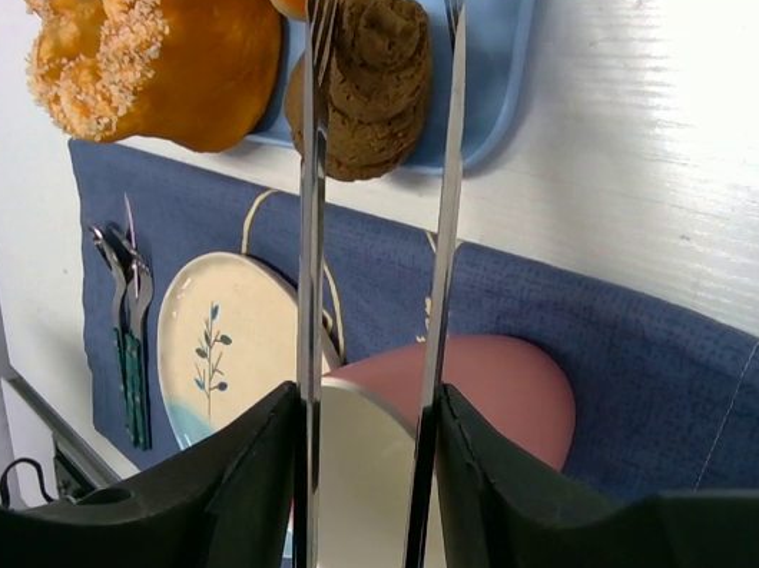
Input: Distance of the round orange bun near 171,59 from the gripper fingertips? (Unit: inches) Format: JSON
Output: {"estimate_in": 7.5}
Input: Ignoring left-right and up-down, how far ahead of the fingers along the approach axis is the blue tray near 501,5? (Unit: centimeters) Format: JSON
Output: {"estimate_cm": 14.8}
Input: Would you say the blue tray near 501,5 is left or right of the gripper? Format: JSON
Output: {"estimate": "right"}
